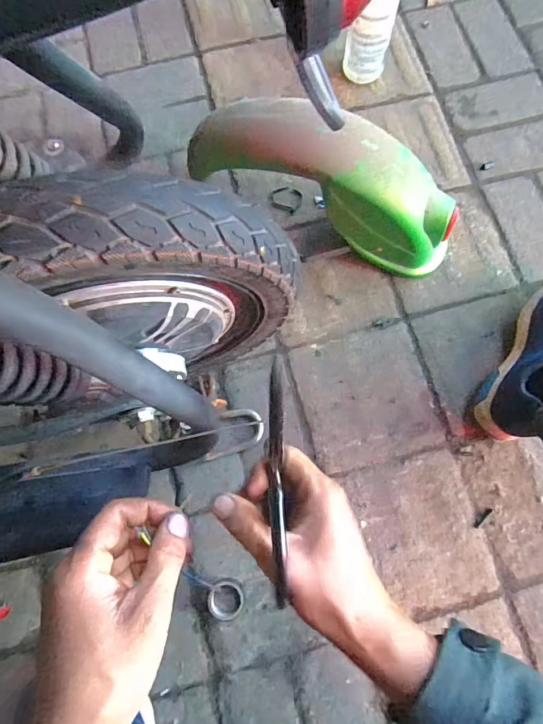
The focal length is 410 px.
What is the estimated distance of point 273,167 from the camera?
0.533 metres

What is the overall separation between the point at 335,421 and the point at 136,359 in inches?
17.23

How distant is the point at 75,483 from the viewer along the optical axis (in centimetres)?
31.8

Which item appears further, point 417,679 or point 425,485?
point 425,485

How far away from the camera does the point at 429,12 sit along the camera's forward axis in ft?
2.650

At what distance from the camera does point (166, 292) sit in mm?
326

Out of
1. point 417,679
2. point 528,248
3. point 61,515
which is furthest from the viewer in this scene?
point 528,248

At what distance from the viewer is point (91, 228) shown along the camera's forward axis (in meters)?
0.236

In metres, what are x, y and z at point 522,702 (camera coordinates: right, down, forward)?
(0.135, 0.182, 0.221)

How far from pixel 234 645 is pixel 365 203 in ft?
1.946

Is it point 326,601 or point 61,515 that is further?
point 61,515

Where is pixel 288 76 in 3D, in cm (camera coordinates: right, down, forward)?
(3.0, -51.6, 74.5)

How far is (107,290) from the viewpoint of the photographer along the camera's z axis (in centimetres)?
30.4

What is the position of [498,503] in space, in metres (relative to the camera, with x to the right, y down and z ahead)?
(0.316, 0.197, 0.574)

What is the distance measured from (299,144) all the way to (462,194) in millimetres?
358

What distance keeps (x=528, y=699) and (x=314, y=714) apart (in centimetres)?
39.5

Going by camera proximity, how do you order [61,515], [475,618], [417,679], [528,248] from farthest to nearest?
[528,248] > [475,618] > [61,515] > [417,679]

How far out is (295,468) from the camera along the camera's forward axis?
28.2 centimetres

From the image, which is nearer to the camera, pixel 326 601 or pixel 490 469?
pixel 326 601

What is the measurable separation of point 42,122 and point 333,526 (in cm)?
87.0

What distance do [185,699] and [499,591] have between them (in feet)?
1.409

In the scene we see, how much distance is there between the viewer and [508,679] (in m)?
0.229

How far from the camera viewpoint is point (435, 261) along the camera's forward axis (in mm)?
647
